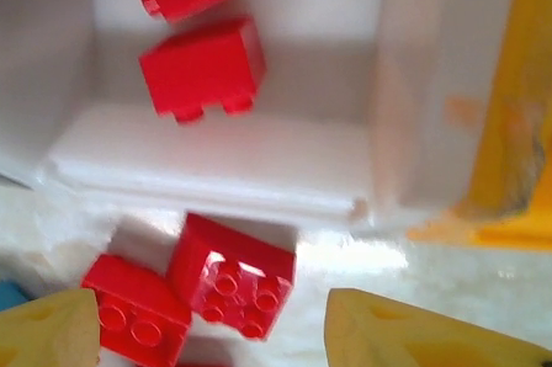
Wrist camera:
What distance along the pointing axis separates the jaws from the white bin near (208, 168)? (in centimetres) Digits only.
5.5
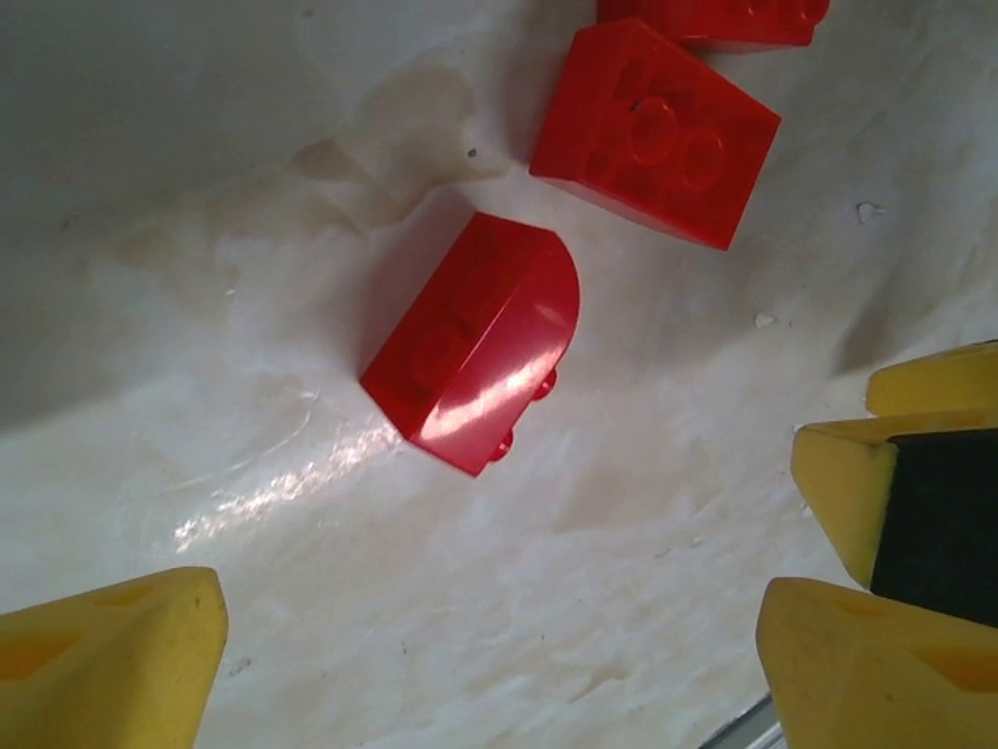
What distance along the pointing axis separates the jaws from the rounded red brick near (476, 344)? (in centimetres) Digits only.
3.5
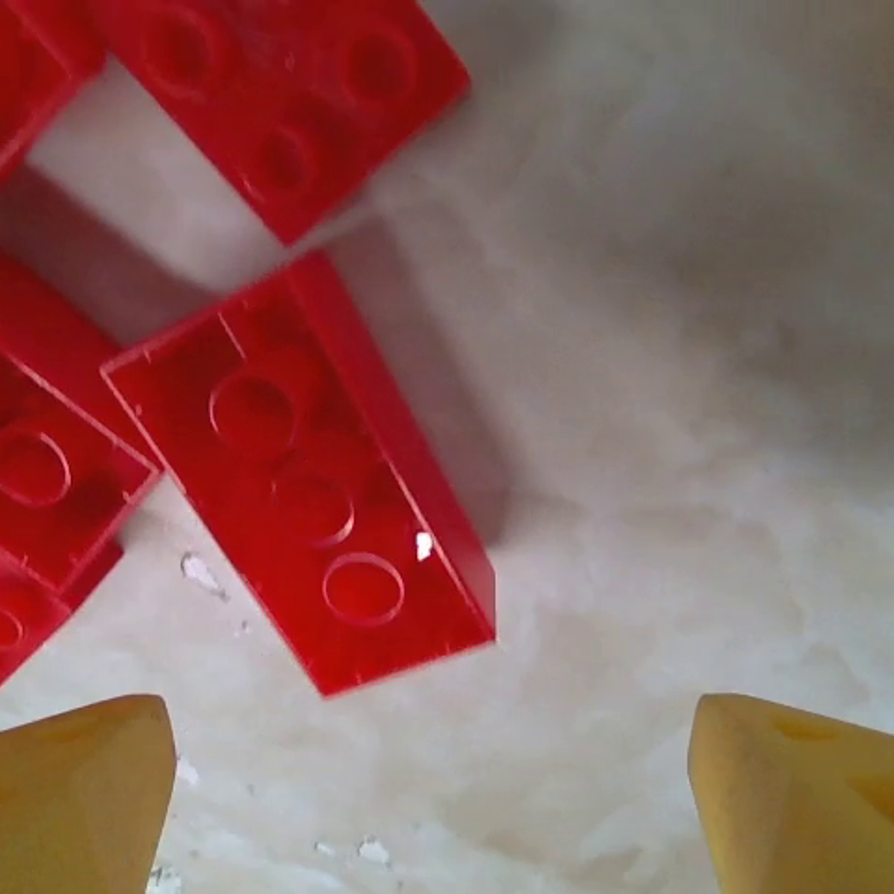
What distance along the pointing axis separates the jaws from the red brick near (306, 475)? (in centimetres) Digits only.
2.6
